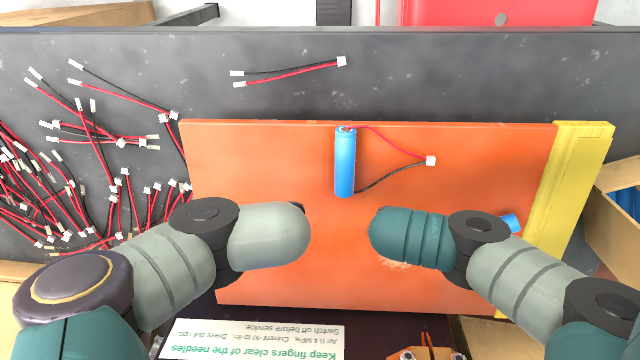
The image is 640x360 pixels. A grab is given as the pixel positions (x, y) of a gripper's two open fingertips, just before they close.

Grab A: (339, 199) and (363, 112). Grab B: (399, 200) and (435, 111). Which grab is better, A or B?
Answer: A

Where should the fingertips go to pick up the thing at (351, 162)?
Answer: [[318, 158], [371, 160]]

